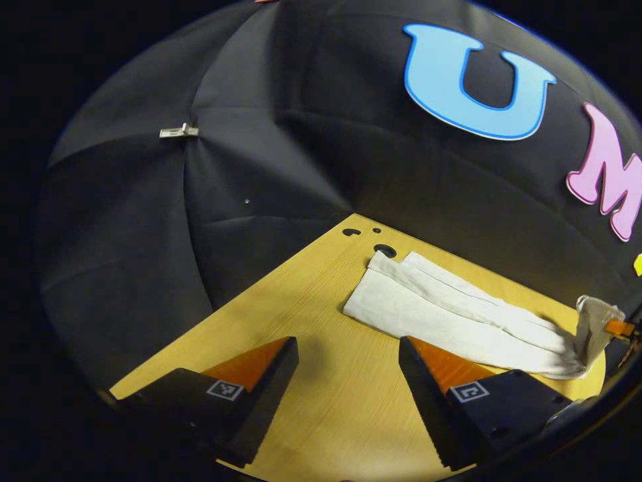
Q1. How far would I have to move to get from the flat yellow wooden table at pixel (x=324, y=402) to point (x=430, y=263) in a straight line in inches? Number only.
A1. 15.4

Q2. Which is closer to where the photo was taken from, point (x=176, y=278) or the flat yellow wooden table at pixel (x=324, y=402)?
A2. flat yellow wooden table at pixel (x=324, y=402)

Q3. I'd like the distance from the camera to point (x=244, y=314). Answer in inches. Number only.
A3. 10.7

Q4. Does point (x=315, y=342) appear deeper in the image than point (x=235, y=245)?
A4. No

